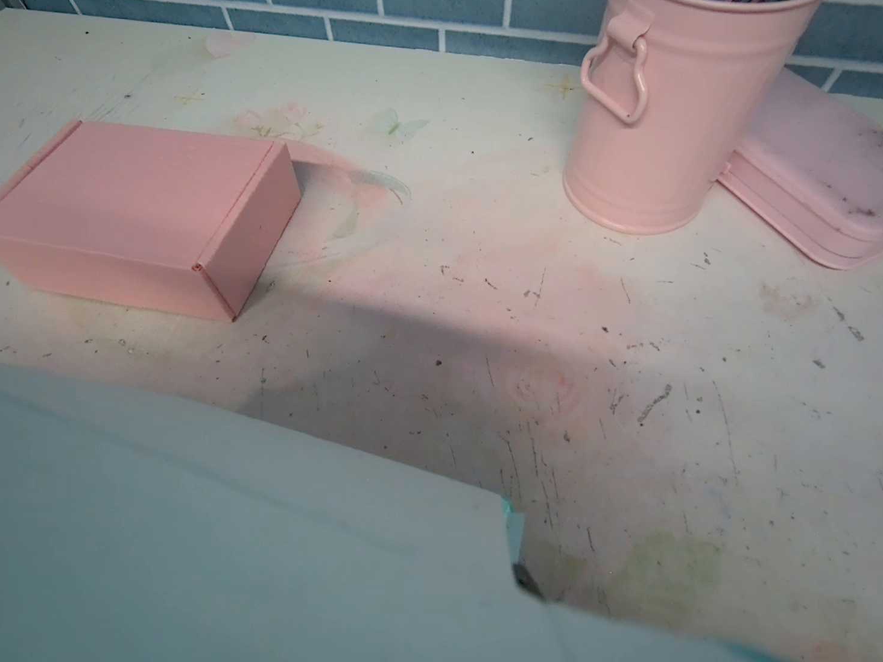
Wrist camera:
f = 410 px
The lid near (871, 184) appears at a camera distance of 23.4 cm.
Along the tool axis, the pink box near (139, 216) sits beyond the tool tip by 17.8 cm.
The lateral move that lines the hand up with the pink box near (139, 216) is 16.3 cm to the left.
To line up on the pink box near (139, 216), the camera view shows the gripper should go up.
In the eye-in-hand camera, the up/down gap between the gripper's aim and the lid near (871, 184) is 6.5 cm up.
